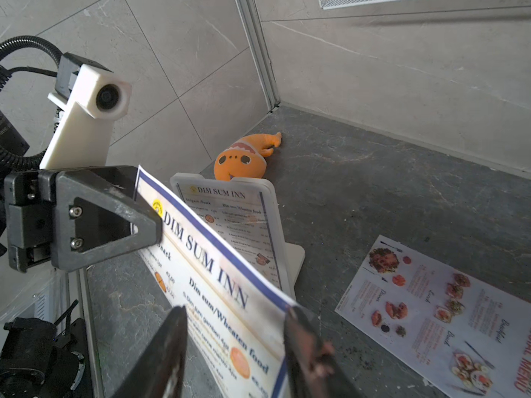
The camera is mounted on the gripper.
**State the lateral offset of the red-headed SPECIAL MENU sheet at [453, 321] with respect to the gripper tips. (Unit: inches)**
10.4 in right, more or less.

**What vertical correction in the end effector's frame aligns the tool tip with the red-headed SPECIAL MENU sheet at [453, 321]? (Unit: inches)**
Shift 8.1 in down.

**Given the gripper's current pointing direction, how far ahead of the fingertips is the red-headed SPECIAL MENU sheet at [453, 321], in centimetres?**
Roughly 14.3 cm ahead of the tips.

